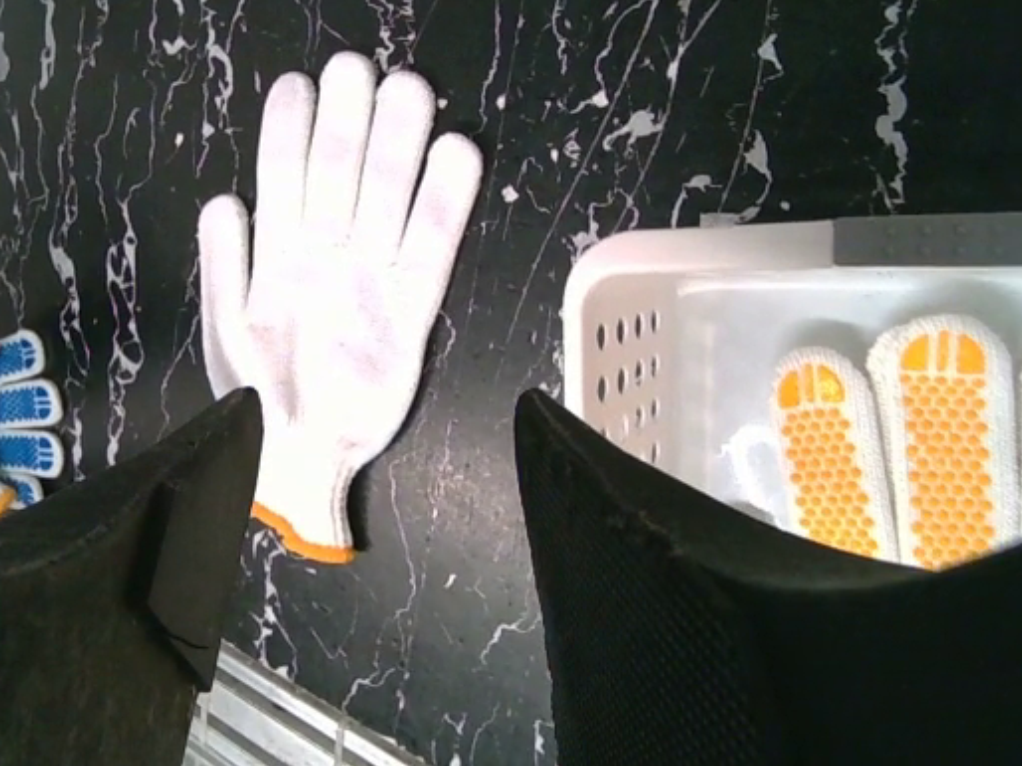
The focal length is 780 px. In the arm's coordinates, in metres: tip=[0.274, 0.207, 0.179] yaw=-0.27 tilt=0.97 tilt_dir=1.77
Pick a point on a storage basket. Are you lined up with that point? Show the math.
Storage basket: pixel (633, 351)
Where the gripper would land, going straight down: (551, 365)
Gap right in the image ≈ 0.012 m
Gap up in the image ≈ 0.001 m
Image right, in the arm's axes = (cos(yaw), sin(yaw)) = (cos(-0.27), sin(-0.27)) = (0.964, -0.267)
Image up, in the arm's axes = (-sin(yaw), cos(yaw)) = (0.267, 0.964)
Move = gap right × image right + gap up × image up = 0.012 × (0.964, -0.267) + 0.001 × (0.267, 0.964) = (0.012, -0.002) m
Goal = tip + move = (0.274, 0.207) + (0.012, -0.002) = (0.286, 0.205) m
Length of the move = √(0.012² + (-0.002)²) = 0.012 m
Lined up (within 0.02 m)? 0.012 < 0.02, so yes
